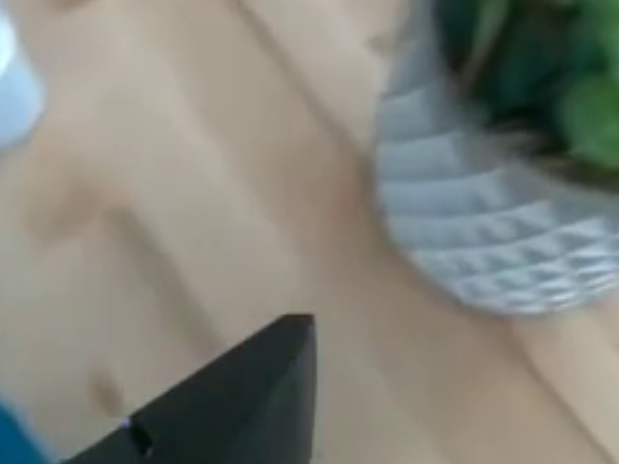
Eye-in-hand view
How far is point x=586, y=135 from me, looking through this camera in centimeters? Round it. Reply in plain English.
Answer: 23 centimeters.
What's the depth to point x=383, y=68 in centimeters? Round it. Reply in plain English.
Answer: About 40 centimeters from the camera.
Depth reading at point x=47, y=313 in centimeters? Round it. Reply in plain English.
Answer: That's 35 centimeters.
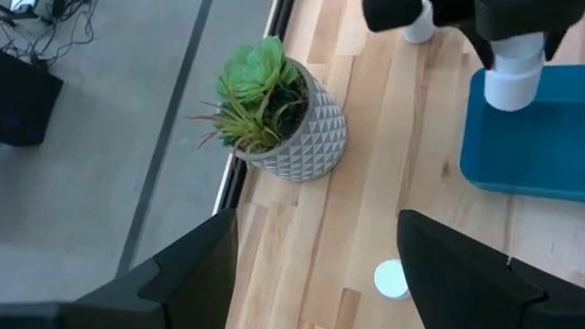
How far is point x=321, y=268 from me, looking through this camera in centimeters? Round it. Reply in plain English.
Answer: 49 centimeters.
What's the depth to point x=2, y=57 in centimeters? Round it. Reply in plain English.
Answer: About 212 centimeters from the camera.
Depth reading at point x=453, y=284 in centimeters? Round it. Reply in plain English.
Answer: That's 8 centimeters.
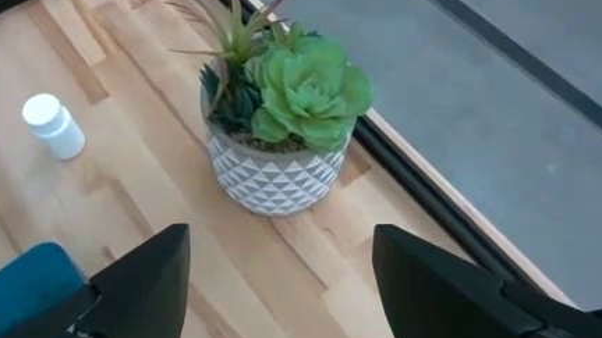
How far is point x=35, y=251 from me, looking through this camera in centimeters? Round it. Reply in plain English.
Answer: 36 centimeters.
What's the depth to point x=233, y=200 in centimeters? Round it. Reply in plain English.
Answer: About 46 centimeters from the camera.
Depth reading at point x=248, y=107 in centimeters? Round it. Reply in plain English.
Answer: That's 34 centimeters.
